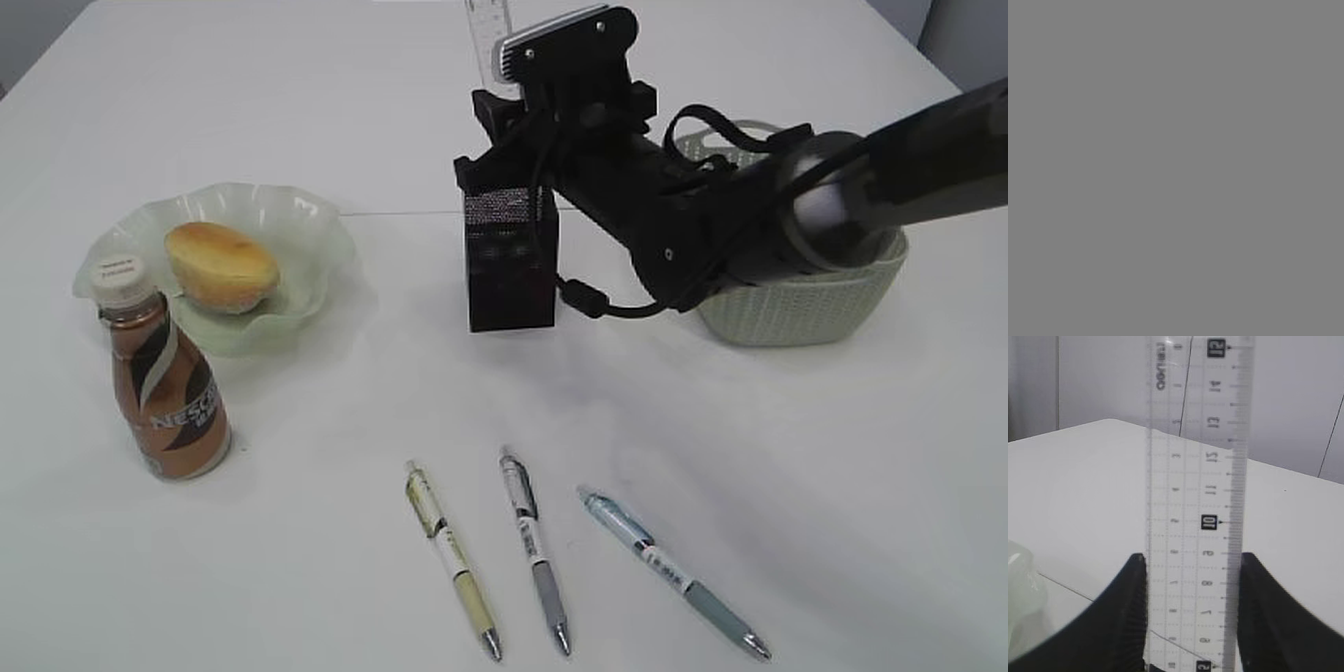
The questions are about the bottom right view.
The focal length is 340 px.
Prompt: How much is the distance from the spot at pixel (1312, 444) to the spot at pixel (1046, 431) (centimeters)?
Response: Somewhere around 94.8 cm.

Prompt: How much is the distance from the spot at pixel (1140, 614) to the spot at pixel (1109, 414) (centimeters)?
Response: Somewhere around 105.1 cm.

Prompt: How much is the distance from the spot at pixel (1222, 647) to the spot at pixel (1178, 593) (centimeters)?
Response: Somewhere around 2.2 cm.

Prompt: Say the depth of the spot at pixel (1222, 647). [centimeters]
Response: I'd say 10.6 cm.

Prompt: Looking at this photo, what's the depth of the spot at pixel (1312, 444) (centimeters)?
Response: Its depth is about 83.6 cm.

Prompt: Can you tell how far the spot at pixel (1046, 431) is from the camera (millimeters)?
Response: The spot at pixel (1046, 431) sits about 1299 mm away.

